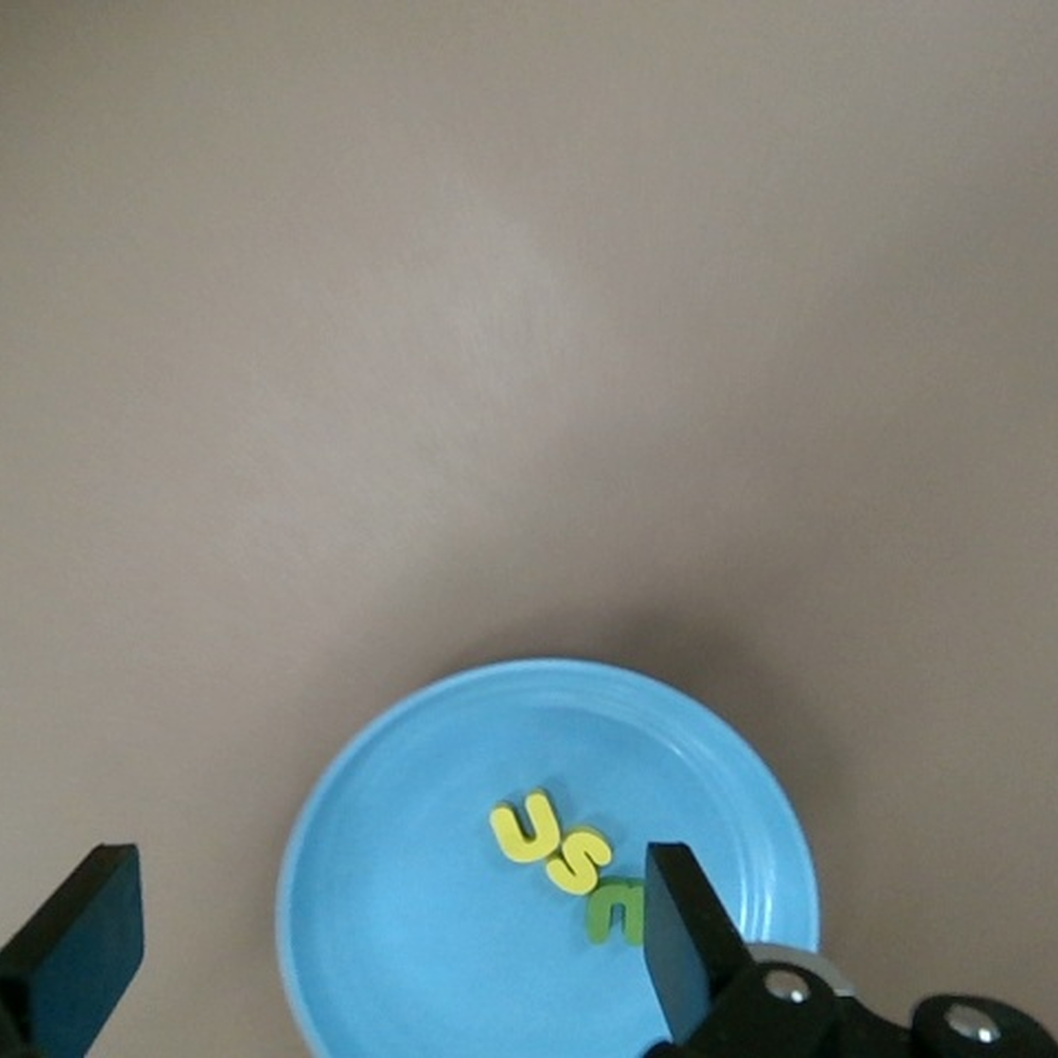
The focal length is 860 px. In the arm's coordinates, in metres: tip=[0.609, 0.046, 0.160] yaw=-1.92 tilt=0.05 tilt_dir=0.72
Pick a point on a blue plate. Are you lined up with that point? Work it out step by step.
Blue plate: at (426, 946)
Spot straight below the gripper: (439, 681)
Error right in the image ≈ -0.008 m
Error up in the image ≈ -0.110 m
Image right, in the arm's axes = (cos(yaw), sin(yaw)) = (cos(-1.92), sin(-1.92)) = (-0.342, -0.940)
Image up, in the arm's axes = (-sin(yaw), cos(yaw)) = (0.940, -0.342)
Move = error right · image right + error up · image up = -0.008 · (-0.342, -0.940) + (-0.110) · (0.940, -0.342) = (-0.101, 0.045) m
Target = tip + move = (0.609, 0.046) + (-0.101, 0.045) = (0.508, 0.091) m
Distance to move = √((-0.101)² + 0.045²) = 0.111 m
Lined up (within 0.02 m)? 0.111 ≥ 0.02, so no
